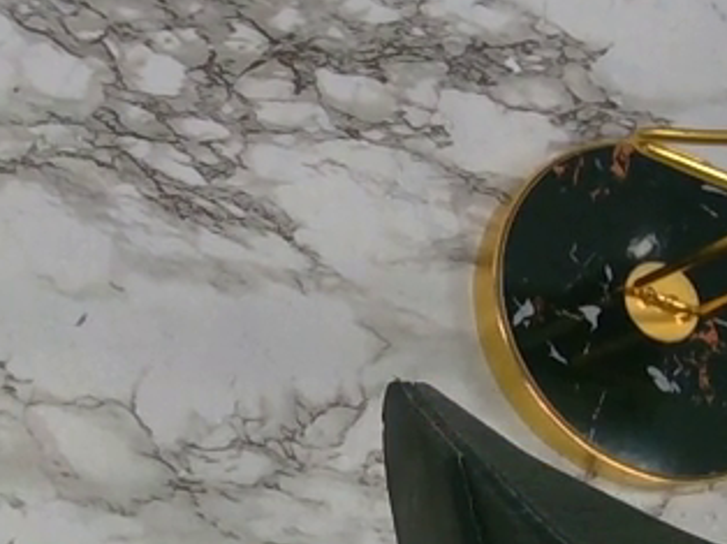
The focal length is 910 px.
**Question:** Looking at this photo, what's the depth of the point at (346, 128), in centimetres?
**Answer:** 41 centimetres

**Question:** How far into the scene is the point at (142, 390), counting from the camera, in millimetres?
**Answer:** 347 millimetres

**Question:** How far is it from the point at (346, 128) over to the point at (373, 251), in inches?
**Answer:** 2 inches

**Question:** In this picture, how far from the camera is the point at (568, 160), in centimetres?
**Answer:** 42 centimetres

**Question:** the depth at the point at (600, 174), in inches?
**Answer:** 17 inches

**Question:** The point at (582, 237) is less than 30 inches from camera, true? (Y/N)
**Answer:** Y

